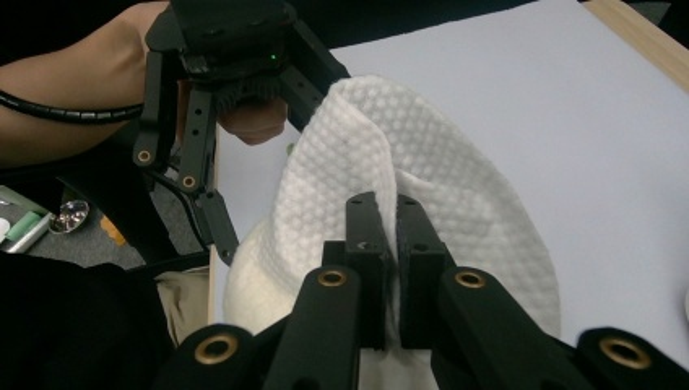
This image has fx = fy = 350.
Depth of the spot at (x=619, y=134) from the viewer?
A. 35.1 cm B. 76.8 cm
A.
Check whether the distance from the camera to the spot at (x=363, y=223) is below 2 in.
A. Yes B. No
B.
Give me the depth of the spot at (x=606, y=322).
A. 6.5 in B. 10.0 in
B.
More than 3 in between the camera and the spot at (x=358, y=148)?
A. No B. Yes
B.
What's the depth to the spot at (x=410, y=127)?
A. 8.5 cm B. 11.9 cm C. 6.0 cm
B.
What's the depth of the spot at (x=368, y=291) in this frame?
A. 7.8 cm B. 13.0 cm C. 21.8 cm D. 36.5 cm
A.
